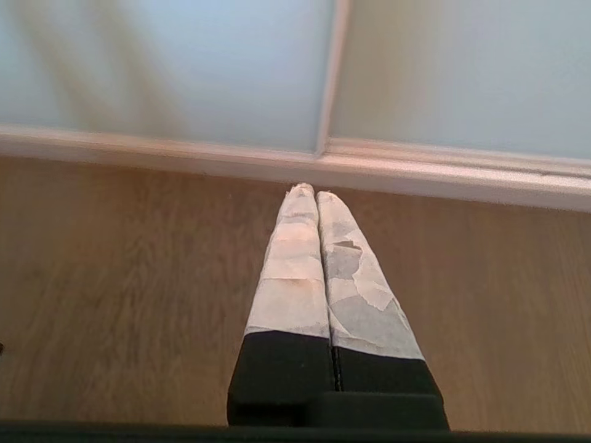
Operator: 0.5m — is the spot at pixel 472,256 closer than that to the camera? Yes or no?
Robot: no
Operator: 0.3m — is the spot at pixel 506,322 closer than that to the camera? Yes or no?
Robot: no
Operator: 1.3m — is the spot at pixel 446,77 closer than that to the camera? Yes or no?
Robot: yes
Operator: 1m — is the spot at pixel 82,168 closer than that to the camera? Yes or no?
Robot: yes
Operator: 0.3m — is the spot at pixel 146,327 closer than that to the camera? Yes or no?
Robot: no
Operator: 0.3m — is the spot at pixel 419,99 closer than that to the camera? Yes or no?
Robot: no
